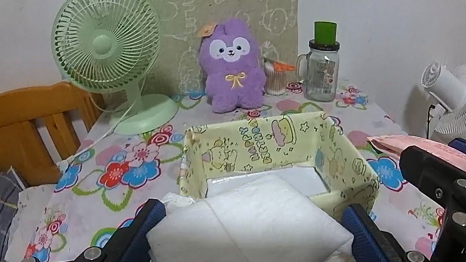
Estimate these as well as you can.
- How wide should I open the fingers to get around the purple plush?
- 4.8 in
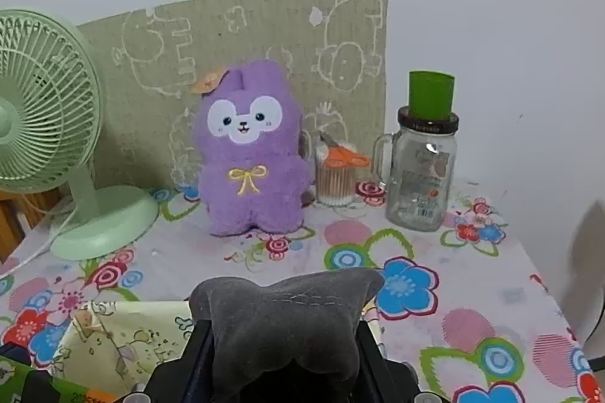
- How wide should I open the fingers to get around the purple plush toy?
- 4.6 in
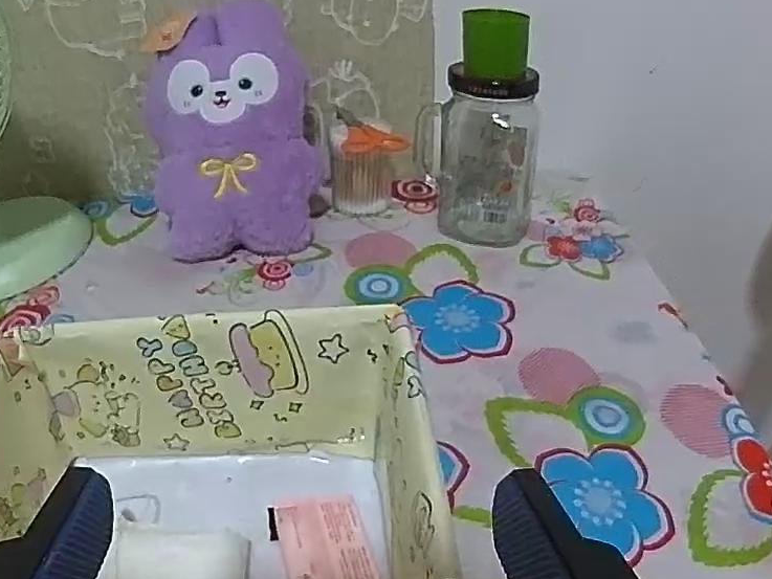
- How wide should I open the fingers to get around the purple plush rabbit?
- 4.6 in
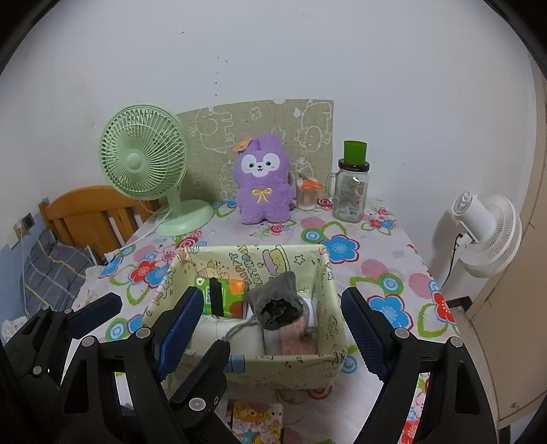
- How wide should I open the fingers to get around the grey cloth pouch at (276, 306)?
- 2.2 in
